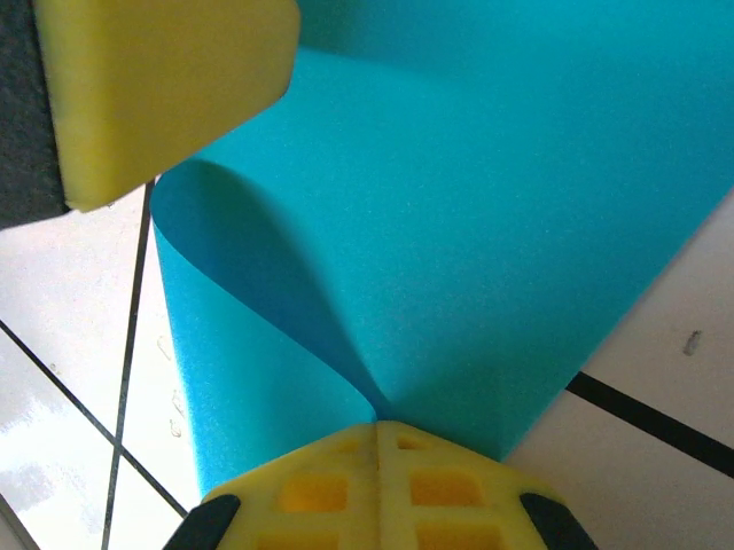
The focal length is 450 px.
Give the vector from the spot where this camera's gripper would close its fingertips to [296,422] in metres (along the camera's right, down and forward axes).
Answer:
(-0.018, -0.001, 0.013)

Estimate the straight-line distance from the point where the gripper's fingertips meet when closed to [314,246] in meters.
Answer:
0.043

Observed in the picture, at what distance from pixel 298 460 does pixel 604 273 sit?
0.185 feet

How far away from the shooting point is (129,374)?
0.475ft

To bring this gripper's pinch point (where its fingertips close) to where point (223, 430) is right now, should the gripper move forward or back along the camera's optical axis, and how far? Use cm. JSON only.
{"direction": "forward", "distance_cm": 2.7}

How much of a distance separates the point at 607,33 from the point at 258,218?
74 millimetres

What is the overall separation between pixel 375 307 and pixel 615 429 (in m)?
0.046

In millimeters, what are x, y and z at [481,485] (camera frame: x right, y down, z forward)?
(17, 30, 66)

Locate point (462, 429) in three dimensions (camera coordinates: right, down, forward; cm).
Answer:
(1.8, 2.8, 8.5)

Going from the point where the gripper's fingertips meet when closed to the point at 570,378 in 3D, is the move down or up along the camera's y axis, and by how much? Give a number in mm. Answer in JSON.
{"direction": "up", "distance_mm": 18}

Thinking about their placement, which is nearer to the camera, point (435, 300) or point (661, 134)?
point (661, 134)

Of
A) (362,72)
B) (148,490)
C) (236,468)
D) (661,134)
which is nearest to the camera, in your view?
(661,134)

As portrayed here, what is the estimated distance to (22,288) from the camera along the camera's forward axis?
0.178m

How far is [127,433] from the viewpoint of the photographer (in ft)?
0.496

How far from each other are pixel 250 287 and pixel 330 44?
2.19 inches

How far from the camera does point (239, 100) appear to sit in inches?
2.56

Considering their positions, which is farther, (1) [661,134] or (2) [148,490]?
(2) [148,490]

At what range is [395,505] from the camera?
0.061 meters

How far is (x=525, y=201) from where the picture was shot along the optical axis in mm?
72

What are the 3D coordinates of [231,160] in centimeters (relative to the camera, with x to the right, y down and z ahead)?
(-3.1, -2.7, 10.4)

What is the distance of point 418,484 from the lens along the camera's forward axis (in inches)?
2.79

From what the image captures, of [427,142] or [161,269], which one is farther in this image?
[161,269]

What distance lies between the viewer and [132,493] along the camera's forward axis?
6.14 inches

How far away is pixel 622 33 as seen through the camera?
0.062m

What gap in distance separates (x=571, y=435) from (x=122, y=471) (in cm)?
15.2

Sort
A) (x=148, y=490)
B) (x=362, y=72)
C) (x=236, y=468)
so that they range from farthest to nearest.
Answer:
1. (x=148, y=490)
2. (x=236, y=468)
3. (x=362, y=72)

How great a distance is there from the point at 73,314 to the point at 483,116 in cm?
15.4
